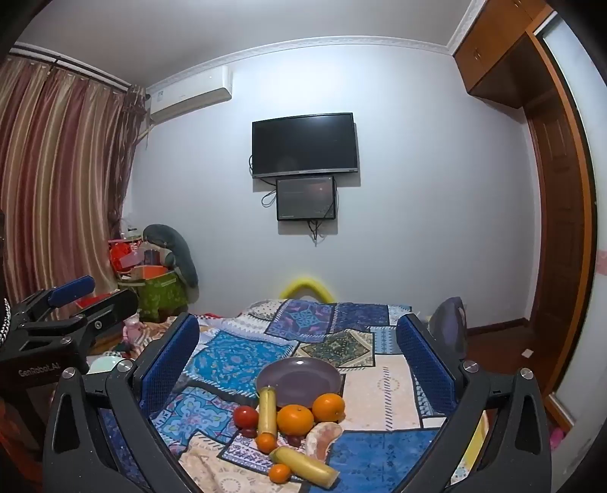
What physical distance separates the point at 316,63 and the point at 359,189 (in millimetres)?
1115

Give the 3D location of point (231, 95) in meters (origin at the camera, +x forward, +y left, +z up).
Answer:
(1.569, 0.530, 1.277)

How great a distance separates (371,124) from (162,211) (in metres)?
1.824

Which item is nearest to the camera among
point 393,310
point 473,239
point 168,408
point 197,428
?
point 197,428

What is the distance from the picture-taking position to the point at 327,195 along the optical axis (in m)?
1.473

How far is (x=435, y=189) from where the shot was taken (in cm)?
139.8

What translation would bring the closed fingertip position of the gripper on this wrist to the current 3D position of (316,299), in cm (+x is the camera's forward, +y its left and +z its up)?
(150.1, -13.9, -29.8)

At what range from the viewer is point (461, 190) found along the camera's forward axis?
1.356 meters

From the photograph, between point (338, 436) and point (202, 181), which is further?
point (202, 181)

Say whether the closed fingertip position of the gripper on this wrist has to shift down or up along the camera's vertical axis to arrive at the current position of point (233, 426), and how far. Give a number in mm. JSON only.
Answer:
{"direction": "down", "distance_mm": 292}

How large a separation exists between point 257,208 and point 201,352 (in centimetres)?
123.4

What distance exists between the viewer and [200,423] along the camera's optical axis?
33.0 cm

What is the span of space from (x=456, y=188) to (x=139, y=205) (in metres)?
2.682

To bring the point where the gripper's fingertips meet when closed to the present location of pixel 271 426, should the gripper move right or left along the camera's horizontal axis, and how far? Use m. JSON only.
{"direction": "left", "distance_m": 0.045}

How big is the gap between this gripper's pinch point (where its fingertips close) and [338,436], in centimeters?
36.0

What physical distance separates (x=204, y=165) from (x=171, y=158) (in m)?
0.387

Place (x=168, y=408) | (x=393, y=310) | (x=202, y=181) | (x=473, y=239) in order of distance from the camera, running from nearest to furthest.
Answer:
(x=168, y=408) < (x=393, y=310) < (x=473, y=239) < (x=202, y=181)

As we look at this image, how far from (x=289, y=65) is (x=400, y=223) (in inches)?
59.78

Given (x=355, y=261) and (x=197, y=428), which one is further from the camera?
(x=355, y=261)

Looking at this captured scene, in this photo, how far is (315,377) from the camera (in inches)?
19.85

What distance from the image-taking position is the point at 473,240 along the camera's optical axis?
138.0 cm

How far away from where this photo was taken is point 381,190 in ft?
4.841

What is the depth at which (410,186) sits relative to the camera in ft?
4.699

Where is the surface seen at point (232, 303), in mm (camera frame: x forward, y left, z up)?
(1772, 505, -407)

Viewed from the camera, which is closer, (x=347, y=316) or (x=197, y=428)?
(x=197, y=428)

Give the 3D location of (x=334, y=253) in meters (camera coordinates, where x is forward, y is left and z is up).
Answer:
(1.589, -0.254, -0.012)

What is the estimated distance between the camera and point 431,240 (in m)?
1.447
